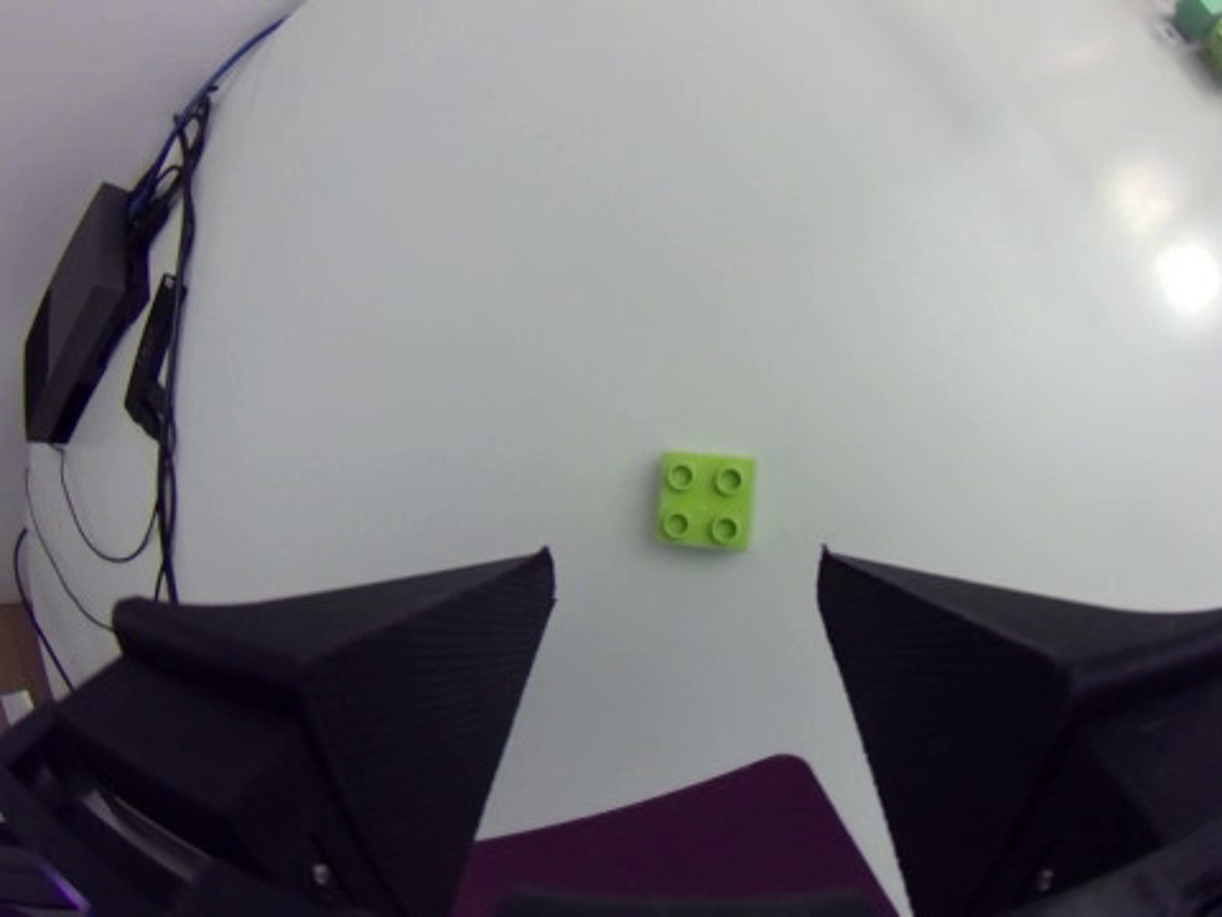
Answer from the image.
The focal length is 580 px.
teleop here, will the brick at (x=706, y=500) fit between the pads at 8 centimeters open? yep
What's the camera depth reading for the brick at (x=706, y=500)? It's 20.2 centimeters away.
